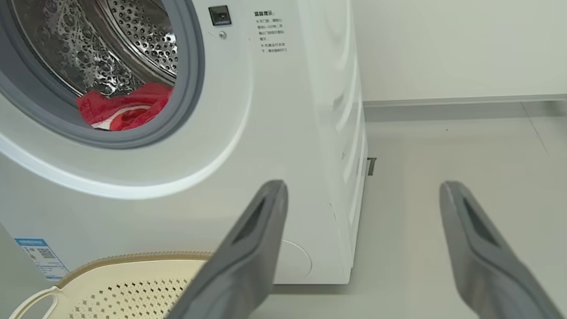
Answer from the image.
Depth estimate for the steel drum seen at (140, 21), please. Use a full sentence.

In camera coordinates, the steel drum seen at (140, 21) has a depth of 83.3 cm.

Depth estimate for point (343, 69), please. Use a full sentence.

In camera coordinates, point (343, 69) has a depth of 67.8 cm.

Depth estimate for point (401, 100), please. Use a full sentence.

In camera coordinates, point (401, 100) has a depth of 108.0 cm.

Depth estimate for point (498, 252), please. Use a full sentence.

In camera coordinates, point (498, 252) has a depth of 8.7 cm.

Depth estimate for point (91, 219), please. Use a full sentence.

In camera coordinates, point (91, 219) has a depth of 67.2 cm.

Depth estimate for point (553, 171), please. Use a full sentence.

In camera coordinates, point (553, 171) has a depth of 82.4 cm.

